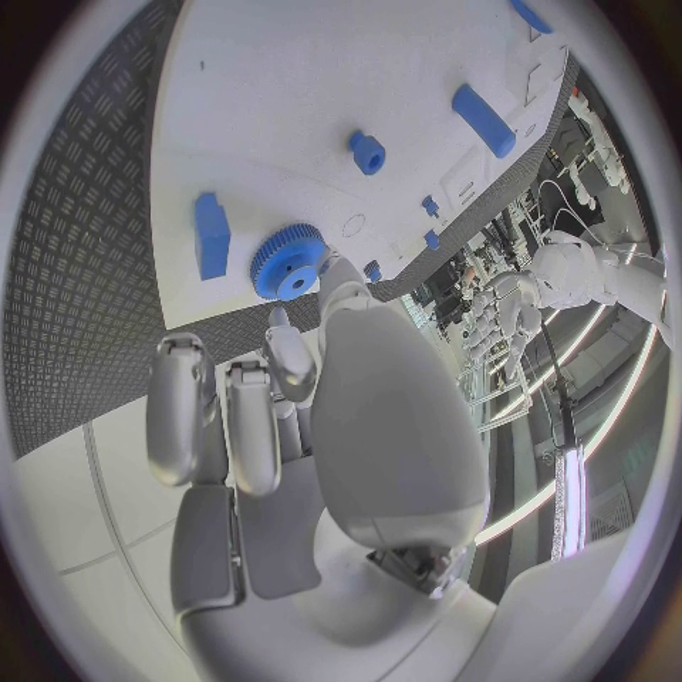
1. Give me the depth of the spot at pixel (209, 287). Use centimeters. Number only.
11.8
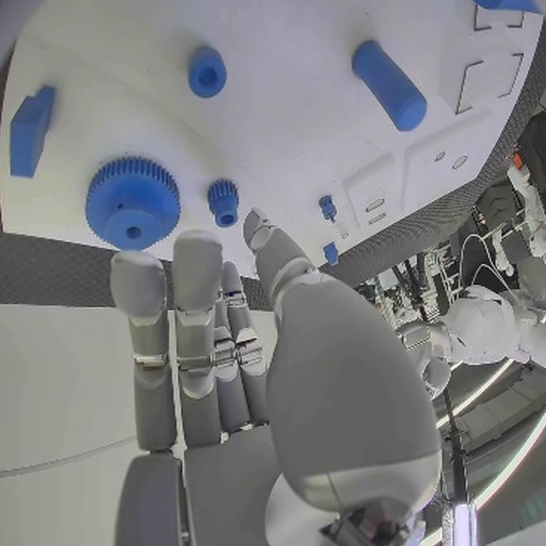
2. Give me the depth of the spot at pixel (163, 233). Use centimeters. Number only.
13.3
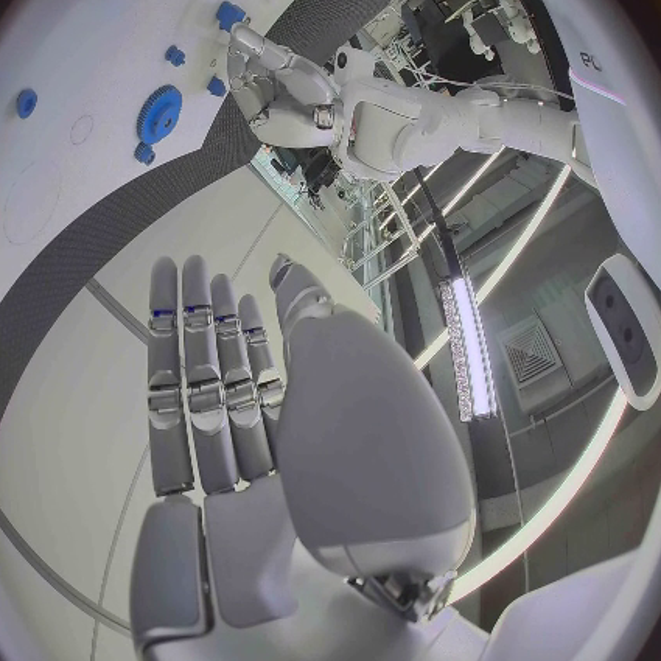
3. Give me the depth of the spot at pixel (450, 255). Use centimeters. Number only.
67.7
